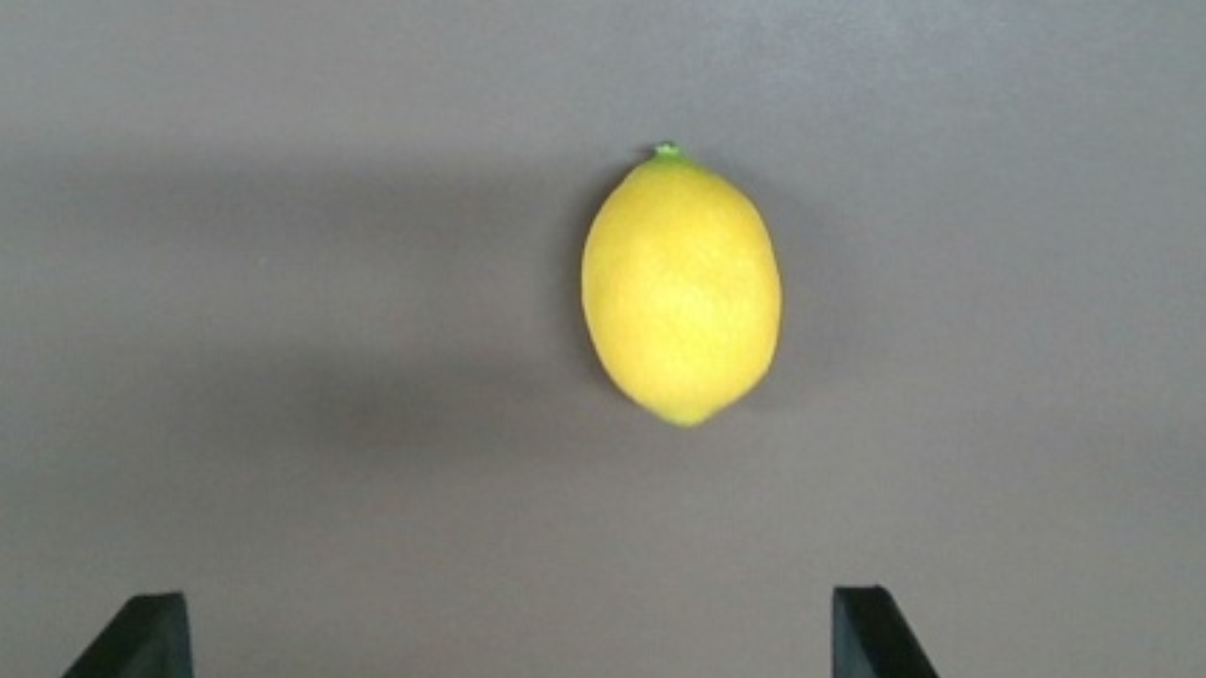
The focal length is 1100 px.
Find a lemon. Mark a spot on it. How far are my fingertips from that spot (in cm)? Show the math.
Where the fingertips would meet: pixel (514, 605), depth ~ 16.4 cm
Lemon: pixel (676, 272), depth ~ 33.7 cm
Forward = object depth - fingertip depth = 33.7 - 16.4 = 17.3 cm
Right of the fingertips ~ 3.9 cm
Down from the fingertips ~ -4.0 cm
Total distance = sqrt(forward**2 + right**2 + down**2) = sqrt(17.3**2 + 3.9**2 + (-4.0)**2) = 18.2 cm
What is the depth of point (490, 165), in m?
0.399
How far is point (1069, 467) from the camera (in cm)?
40.4
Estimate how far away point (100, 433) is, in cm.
41.9
